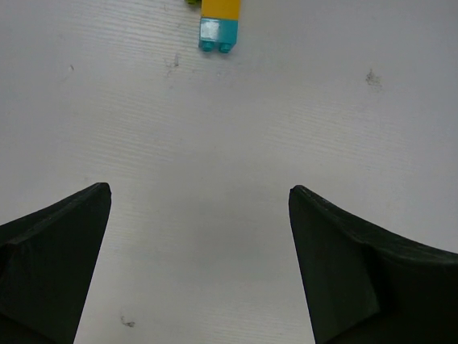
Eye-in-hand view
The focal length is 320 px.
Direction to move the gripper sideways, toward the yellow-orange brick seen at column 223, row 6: right.
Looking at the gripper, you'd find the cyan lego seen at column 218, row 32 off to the right in this shot.
